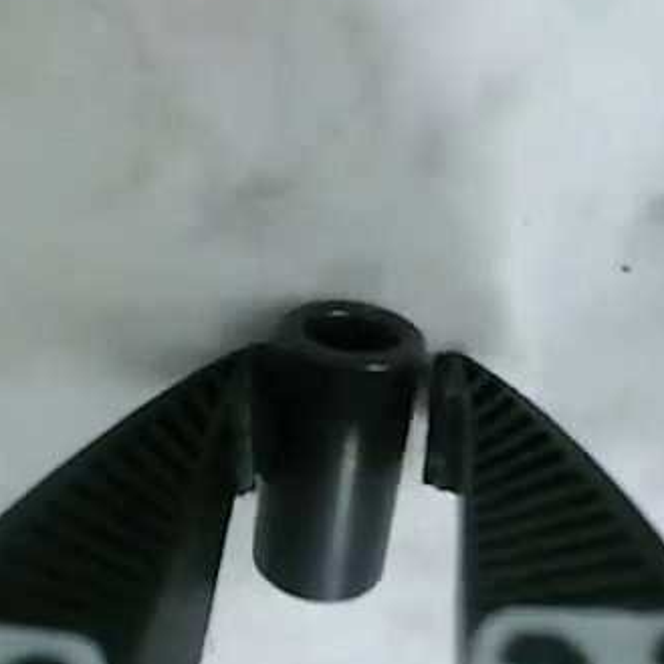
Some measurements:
Not the length, the width: how wide is the black sleeve in centimetres? Close to 2.1 centimeters.
Along the viewing direction, how far away is the black sleeve in centimetres? 12.1 centimeters.
In the real world, how long is the black sleeve in centimetres? Best guess, 4.1 centimeters.
